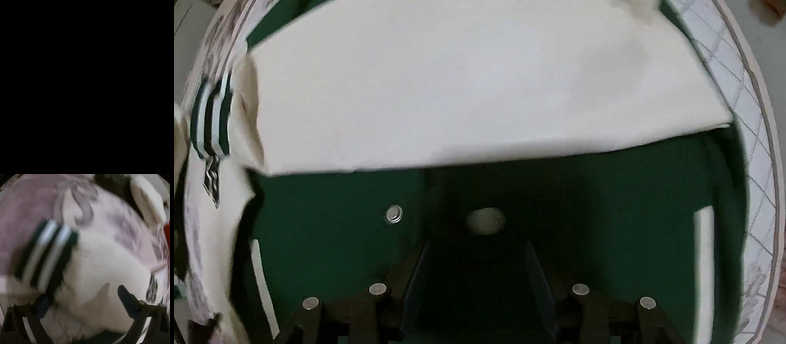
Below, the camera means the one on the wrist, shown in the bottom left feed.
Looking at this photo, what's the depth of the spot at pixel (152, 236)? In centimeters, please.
The camera is 27.7 centimeters from the spot at pixel (152, 236).
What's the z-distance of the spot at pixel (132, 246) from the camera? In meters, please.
The depth is 0.195 meters.
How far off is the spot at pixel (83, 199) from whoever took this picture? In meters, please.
0.158 meters from the camera.
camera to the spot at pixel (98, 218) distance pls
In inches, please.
About 6.4 inches from the camera.
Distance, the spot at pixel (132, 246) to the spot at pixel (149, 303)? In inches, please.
My estimate is 7.7 inches.
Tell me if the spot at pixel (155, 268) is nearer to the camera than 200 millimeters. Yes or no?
No.
